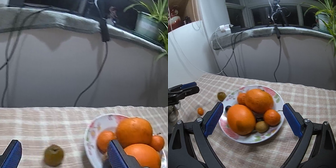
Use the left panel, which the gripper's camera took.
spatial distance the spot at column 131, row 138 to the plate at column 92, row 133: 0.070 meters
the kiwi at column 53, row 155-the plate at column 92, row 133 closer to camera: the kiwi
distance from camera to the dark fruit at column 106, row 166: 0.186 meters
